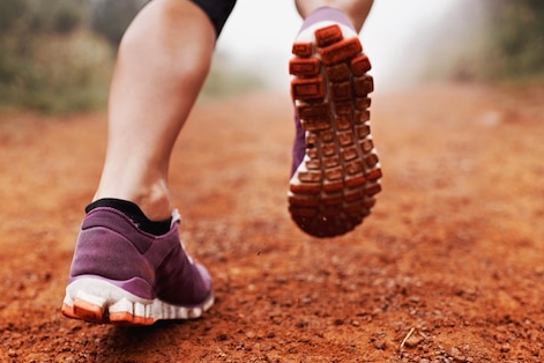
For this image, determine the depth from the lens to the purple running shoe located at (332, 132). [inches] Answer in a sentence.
From where the picture was taken, the purple running shoe located at (332, 132) is about 31.5 in away.
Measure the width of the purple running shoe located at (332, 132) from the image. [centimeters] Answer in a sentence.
The width across the purple running shoe located at (332, 132) works out to 8.3 cm.
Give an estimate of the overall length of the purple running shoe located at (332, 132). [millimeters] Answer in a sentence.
Based on the photo, the length of the purple running shoe located at (332, 132) is estimated at 250 mm.
